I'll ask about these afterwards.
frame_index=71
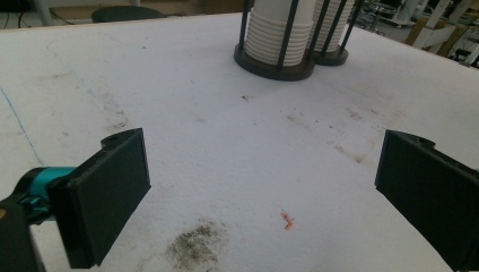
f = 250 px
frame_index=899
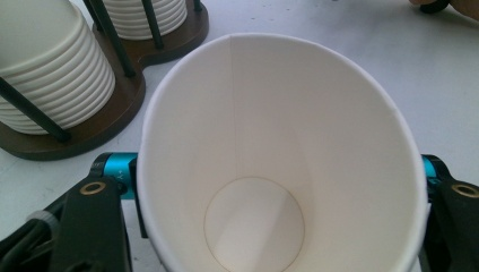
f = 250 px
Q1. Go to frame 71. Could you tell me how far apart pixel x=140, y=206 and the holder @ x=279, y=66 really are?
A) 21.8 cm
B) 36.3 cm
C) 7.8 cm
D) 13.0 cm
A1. A

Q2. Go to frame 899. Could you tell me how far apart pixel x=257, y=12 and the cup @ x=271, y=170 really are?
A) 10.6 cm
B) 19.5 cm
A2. B

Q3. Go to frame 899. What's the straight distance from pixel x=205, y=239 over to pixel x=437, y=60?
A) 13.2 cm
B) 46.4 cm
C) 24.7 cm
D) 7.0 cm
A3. C

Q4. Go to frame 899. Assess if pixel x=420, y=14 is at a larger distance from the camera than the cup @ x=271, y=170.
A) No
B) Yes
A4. B

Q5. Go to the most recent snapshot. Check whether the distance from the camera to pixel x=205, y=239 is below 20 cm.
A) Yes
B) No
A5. A

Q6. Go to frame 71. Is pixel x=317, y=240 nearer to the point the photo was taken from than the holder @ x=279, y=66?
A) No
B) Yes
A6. B

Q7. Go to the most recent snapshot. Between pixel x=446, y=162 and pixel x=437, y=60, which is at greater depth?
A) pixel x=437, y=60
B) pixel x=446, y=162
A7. A

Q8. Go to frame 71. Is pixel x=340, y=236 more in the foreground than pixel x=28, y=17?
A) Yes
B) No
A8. A

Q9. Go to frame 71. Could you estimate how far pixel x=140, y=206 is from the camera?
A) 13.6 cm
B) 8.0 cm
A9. A

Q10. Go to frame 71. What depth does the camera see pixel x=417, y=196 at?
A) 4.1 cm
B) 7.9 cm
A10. B

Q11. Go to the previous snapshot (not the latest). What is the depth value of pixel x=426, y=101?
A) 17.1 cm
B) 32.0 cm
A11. B

